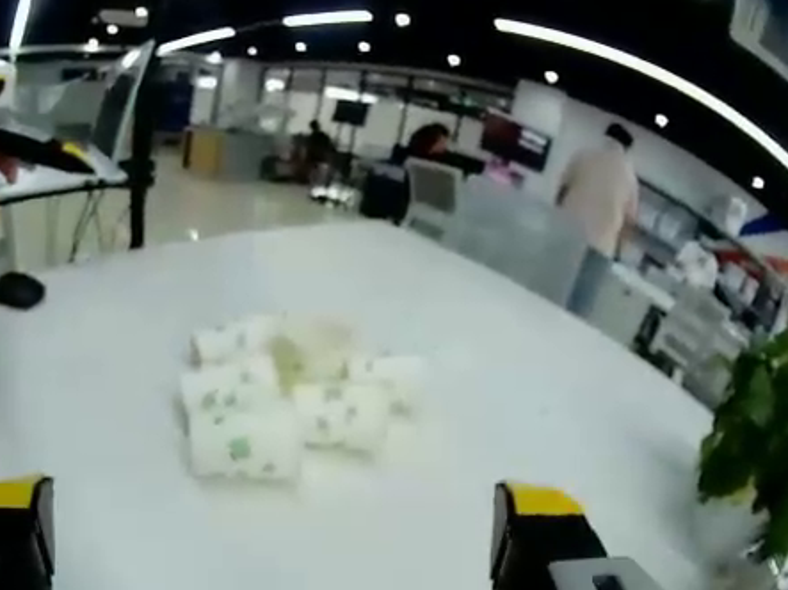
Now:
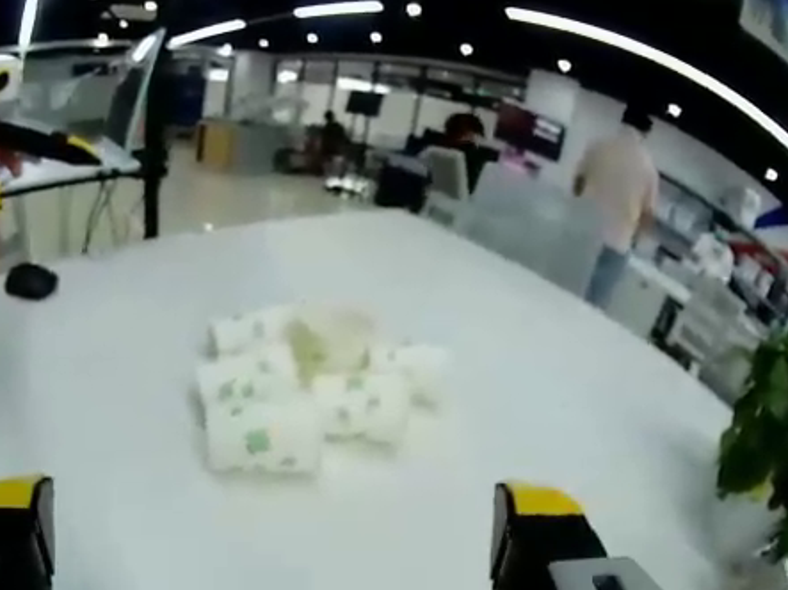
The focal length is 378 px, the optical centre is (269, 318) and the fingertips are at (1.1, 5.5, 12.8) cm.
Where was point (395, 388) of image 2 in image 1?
[374, 398]
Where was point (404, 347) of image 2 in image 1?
[383, 357]
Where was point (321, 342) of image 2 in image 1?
[301, 353]
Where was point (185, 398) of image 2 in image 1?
[170, 406]
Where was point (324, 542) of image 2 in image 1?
[304, 546]
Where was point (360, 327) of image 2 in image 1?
[339, 339]
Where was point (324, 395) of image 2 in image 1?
[304, 404]
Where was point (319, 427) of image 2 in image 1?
[299, 435]
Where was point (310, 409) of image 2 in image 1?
[290, 418]
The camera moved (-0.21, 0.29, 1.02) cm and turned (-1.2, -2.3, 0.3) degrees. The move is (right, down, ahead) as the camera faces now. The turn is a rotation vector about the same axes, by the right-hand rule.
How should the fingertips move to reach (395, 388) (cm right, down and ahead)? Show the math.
Same point in image 1: (374, 398)
Lens distortion: small
Corrected for the turn = (374, 398) rotated by (1.2, 2.3, -0.3) degrees = (390, 390)
Shift in x = 390 − 395 = -5 px, too small to triangulate
Estimated depth ≈ 30.2 cm
Right of the camera ≈ 10.6 cm
Down from the camera ≈ 6.0 cm
Offset = (right, down, depth) − fingertips = (10.6, 6.0, 30.2) − (1.1, 5.5, 12.8) = (9.5, 0.5, 17.4) cm
Between the fingers? no
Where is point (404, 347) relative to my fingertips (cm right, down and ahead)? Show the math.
Same point in image 1: (383, 357)
Lens distortion: small
Corrected for the turn = (383, 357) rotated by (1.2, 2.3, -0.3) degrees = (400, 349)
Shift in x = 400 − 404 = -4 px, too small to triangulate
Estimated depth ≈ 36.1 cm
Right of the camera ≈ 13.5 cm
Down from the camera ≈ 2.9 cm
Offset = (right, down, depth) − fingertips = (13.5, 2.9, 36.1) − (1.1, 5.5, 12.8) = (12.4, -2.6, 23.3) cm
Between the fingers? no
